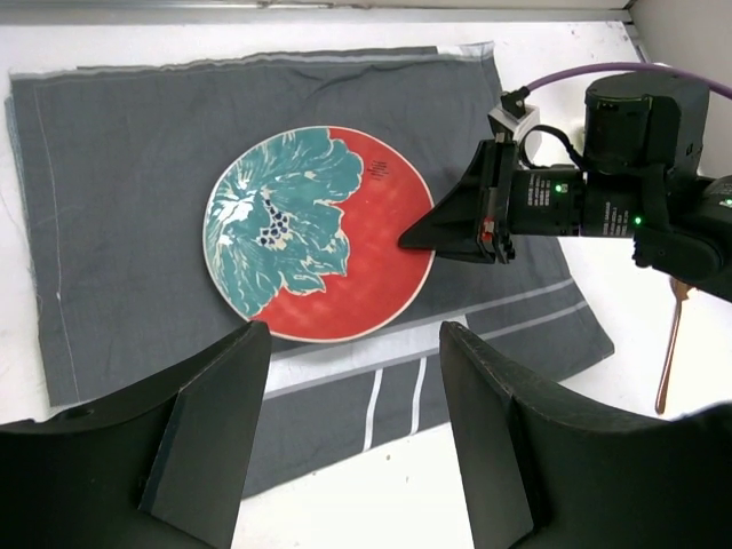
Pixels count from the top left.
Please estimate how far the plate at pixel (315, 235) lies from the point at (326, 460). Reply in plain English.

The estimated distance from the point at (326, 460) to the plate at pixel (315, 235) is 20.8 cm.

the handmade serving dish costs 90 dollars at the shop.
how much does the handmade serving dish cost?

it costs 90 dollars.

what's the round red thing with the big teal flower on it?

it's a plate with a floral design.

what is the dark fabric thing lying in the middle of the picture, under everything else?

a dark grey cloth

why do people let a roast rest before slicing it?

resting helps the meat hold on to its juices when it's cut.

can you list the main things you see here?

a plate, a grey cloth, a robot arm and gripper fingers

